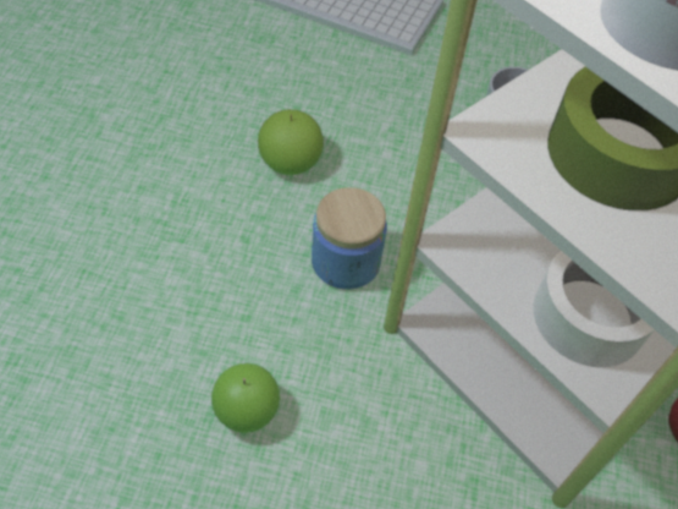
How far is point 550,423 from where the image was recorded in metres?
0.830

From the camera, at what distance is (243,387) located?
781 mm

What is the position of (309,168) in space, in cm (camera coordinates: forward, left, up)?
(99.3, 3.6, 10.7)

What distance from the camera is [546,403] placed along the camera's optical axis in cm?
84.3

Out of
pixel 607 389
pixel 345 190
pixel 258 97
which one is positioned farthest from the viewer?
pixel 258 97

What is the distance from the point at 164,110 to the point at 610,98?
2.067 ft

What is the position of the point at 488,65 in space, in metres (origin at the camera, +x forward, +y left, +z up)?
(1.156, -0.216, 0.274)

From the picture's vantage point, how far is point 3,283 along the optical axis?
35.64 inches

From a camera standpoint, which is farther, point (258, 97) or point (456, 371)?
point (258, 97)

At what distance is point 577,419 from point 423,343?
0.177 m

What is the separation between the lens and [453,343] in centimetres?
87.7

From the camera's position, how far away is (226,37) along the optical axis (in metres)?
1.159

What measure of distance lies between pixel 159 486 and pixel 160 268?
10.05 inches

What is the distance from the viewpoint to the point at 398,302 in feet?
2.756

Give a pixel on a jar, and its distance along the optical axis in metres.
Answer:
(348, 237), 0.850 metres

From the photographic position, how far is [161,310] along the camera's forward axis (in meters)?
0.897

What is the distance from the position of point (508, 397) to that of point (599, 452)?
169 millimetres

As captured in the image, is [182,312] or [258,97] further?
[258,97]
